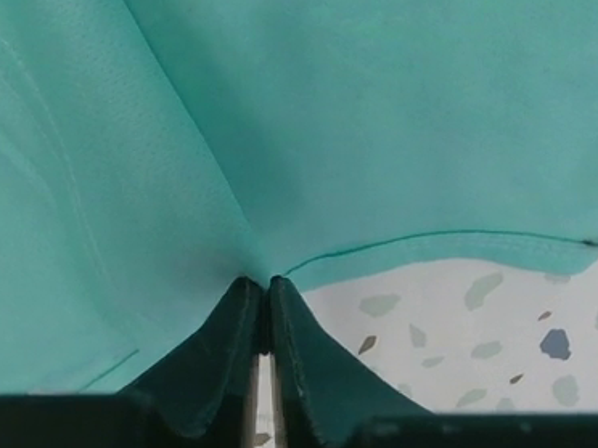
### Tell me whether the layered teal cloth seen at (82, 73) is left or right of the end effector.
Left

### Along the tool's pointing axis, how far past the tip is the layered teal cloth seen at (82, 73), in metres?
Approximately 0.047 metres

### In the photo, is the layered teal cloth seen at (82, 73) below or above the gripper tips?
Above

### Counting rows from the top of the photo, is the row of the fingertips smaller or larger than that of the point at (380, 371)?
Smaller

